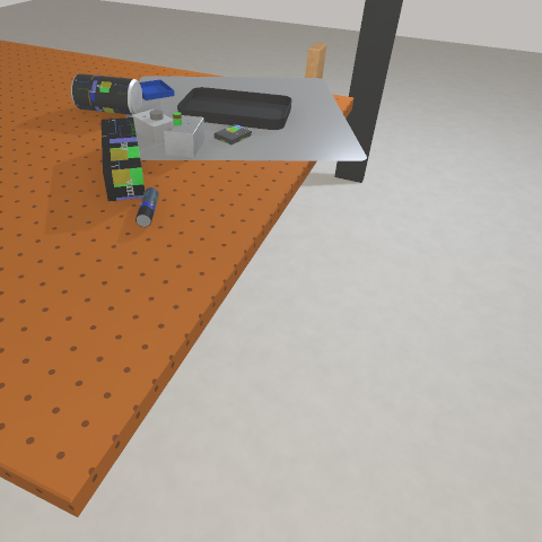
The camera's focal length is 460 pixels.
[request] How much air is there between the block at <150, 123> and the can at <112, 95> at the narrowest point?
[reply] Approximately 44 mm
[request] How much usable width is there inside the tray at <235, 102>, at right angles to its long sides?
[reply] Approximately 129 mm
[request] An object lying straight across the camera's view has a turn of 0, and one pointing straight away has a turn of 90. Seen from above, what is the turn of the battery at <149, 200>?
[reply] Approximately 87 degrees
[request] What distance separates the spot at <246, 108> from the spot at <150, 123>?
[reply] Approximately 231 mm
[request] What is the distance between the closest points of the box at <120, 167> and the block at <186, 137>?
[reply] Approximately 45 mm
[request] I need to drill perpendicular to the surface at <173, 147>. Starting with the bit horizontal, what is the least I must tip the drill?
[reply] Approximately 0 degrees
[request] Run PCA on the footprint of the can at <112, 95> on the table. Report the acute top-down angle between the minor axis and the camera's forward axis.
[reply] Approximately 9 degrees
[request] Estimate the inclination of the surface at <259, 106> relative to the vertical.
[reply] Approximately 88 degrees
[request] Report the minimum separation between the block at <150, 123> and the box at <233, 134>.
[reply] Approximately 70 mm
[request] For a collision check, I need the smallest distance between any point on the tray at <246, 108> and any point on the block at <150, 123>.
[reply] Approximately 54 mm
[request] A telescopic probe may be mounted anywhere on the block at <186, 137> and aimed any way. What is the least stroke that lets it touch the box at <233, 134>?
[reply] Approximately 19 mm
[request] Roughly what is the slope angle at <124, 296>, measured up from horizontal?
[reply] Approximately 0 degrees
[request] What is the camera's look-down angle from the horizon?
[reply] Approximately 40 degrees
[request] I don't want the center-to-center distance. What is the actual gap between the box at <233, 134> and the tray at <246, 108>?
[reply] Approximately 17 mm
